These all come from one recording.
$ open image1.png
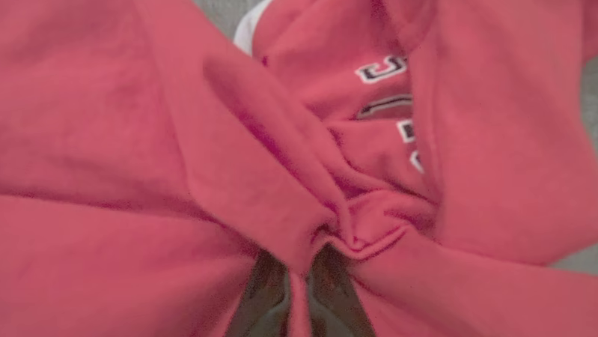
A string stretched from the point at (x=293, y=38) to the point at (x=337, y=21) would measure 0.5 in.
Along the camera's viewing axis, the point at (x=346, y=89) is 3.9 in out.
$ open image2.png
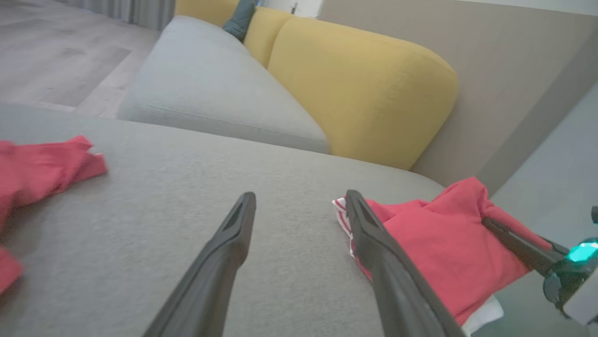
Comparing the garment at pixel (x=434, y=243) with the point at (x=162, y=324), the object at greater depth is the garment at pixel (x=434, y=243).
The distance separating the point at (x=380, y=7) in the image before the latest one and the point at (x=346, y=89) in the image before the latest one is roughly 0.9 in.
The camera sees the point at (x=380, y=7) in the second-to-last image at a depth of 3.9 in.
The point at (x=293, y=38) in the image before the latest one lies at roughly 3.8 in from the camera.
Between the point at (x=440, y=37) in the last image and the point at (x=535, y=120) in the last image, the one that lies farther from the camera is the point at (x=440, y=37) in the last image.
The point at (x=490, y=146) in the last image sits 26.1 in from the camera.
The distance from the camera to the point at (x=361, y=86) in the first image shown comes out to 3.9 in.
